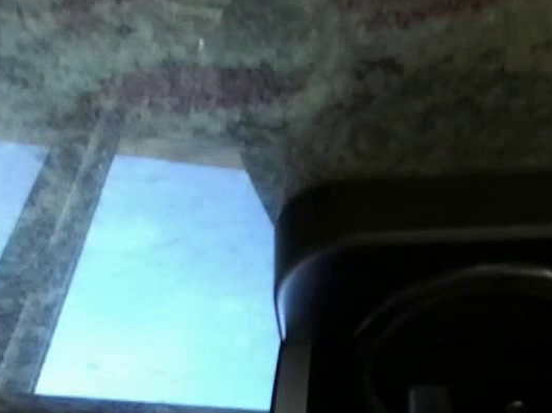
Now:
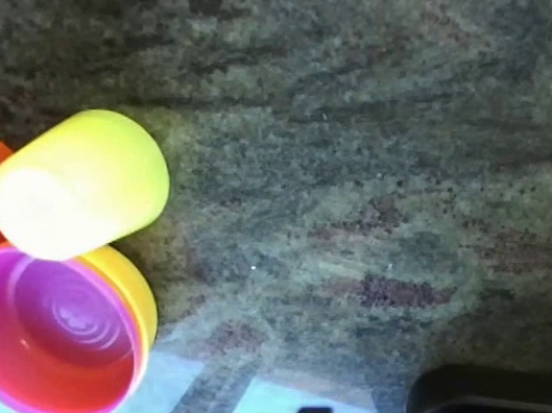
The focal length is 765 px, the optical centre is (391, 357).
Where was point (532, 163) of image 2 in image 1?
out of view
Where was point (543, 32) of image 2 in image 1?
out of view
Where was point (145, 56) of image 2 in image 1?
out of view
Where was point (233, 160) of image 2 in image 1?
out of view
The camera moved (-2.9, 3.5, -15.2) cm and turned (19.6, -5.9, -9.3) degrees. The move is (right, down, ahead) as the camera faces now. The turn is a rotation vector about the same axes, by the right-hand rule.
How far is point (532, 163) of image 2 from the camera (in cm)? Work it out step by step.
Match in image 1: out of view, so can't triangulate
Depth by eye ≈ 44.3 cm
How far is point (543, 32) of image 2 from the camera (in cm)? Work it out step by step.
Match in image 1: out of view, so can't triangulate
Depth by eye ≈ 41.0 cm
